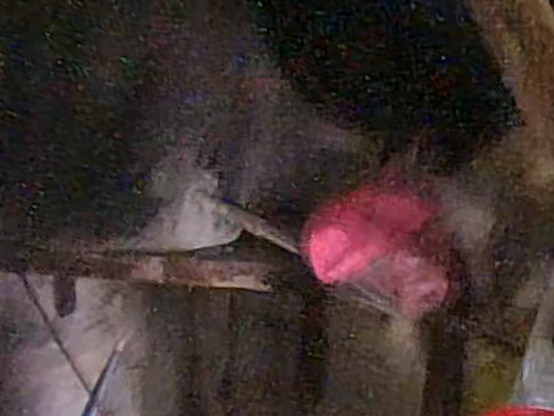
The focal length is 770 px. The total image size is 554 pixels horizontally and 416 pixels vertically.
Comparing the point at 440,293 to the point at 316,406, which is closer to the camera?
the point at 440,293

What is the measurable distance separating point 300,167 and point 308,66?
22.8 cm

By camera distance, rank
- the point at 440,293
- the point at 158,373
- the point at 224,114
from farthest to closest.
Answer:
the point at 158,373
the point at 224,114
the point at 440,293

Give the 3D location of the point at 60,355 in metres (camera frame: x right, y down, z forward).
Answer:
(-0.507, 0.345, 1.802)

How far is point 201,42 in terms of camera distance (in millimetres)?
1356

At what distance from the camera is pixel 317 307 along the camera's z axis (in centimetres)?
146.2

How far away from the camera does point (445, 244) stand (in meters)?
1.263

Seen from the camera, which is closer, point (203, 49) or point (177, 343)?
point (203, 49)

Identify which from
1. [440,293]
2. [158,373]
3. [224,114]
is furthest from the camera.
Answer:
[158,373]

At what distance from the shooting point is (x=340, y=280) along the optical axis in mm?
1227

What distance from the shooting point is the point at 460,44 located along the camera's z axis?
121.5cm

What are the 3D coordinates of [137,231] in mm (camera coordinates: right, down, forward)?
(-240, 41, 1332)

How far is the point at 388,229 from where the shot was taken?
1.241 metres

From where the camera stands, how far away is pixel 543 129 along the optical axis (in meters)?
1.072

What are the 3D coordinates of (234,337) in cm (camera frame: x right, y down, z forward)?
(-8.7, 26.1, 156.0)

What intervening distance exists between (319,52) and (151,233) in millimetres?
424

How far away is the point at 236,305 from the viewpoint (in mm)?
1453

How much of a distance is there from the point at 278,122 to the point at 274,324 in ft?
1.306

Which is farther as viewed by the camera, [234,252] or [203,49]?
[234,252]

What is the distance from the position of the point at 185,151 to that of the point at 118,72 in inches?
7.53

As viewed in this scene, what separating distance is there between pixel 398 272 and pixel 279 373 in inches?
15.14

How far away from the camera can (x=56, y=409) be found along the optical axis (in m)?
1.934

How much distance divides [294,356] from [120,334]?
0.634 m
